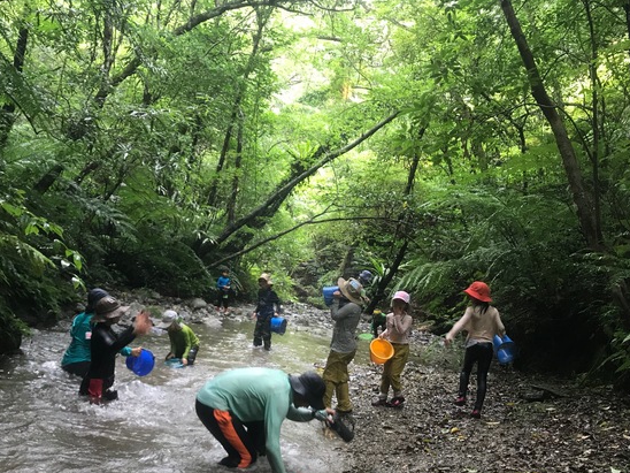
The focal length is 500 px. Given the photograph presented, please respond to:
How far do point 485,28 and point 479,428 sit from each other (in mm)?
5148

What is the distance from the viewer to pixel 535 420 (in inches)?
228

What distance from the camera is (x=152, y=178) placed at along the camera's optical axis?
35.7 feet

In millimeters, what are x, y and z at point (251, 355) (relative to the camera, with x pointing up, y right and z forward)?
(-2314, -1245, 9672)

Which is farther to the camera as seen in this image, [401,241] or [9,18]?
[401,241]

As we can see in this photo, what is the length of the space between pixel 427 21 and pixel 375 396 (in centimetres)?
962

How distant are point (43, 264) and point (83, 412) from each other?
181 cm

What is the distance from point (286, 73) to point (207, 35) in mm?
12178

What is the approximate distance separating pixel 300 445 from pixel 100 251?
8.48m

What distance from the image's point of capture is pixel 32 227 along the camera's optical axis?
498 cm

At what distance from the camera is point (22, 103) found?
5945 mm

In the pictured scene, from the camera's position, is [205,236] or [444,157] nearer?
[444,157]

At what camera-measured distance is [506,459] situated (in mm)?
4685

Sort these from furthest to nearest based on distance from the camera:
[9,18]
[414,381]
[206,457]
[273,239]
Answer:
[273,239]
[414,381]
[9,18]
[206,457]

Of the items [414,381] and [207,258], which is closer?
[414,381]

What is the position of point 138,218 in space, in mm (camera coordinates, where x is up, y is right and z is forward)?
(454, -4481, 12773)

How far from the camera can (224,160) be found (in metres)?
15.0

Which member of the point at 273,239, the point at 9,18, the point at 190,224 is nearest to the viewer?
the point at 9,18

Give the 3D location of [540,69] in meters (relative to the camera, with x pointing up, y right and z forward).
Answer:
(2.29, 3.11, 7.10)

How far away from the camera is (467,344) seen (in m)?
6.86

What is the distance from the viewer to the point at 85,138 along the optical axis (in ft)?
25.7

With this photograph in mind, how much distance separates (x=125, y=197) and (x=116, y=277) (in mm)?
2426

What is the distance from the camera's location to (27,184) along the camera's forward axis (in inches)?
335
